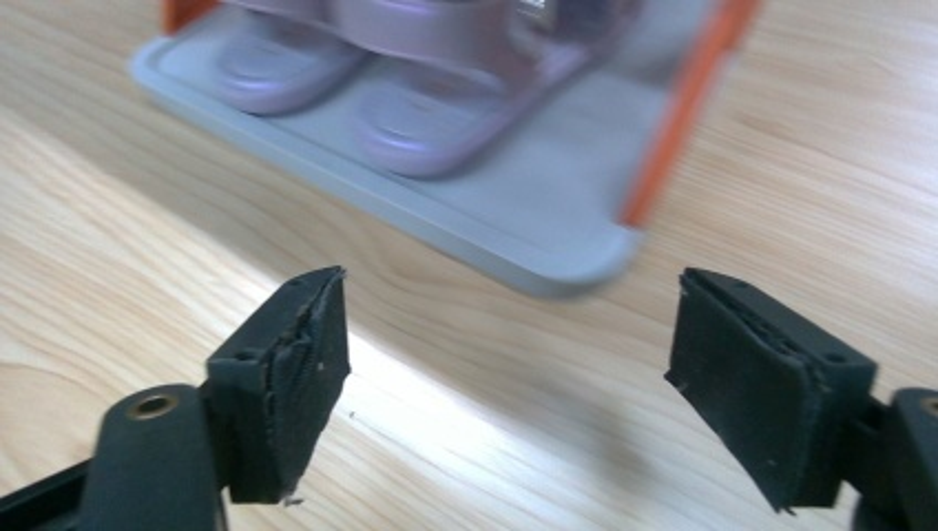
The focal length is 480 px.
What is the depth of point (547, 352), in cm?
14.3
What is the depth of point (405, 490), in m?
0.124
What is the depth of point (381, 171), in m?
0.175
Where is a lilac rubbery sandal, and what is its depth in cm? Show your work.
Position in the image: (284, 60)
Edge pixels: (217, 57), (363, 57)
Size in the image = 363 - 217 = 146 px
True size ~ 5.9 cm
Depth = focal length * true size / size in the image = 480 * 5.9 / 146 = 19.4 cm
